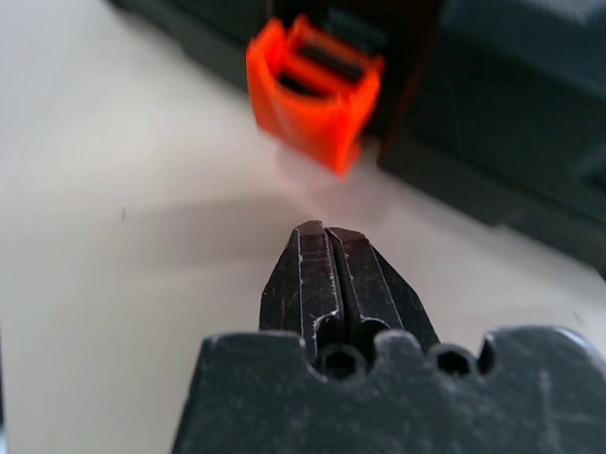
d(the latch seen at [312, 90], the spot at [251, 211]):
4.1 cm
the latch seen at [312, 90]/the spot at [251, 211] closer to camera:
The latch seen at [312, 90]
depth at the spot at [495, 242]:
10.9 cm
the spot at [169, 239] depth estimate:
11.0 cm
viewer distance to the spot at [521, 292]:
10.4 cm
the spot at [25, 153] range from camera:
12.1 cm
